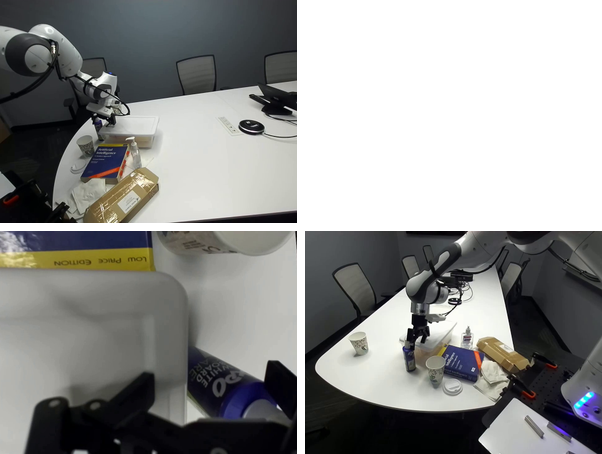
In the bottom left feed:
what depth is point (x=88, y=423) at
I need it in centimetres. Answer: That's 9.9 centimetres.
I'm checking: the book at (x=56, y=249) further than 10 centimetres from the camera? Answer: yes
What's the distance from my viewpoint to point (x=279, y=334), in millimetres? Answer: 345 millimetres.
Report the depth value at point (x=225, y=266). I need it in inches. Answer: 11.3 inches, roughly.
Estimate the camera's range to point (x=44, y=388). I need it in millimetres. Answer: 133 millimetres, roughly.
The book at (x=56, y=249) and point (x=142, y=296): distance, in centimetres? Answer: approx 9.4 centimetres
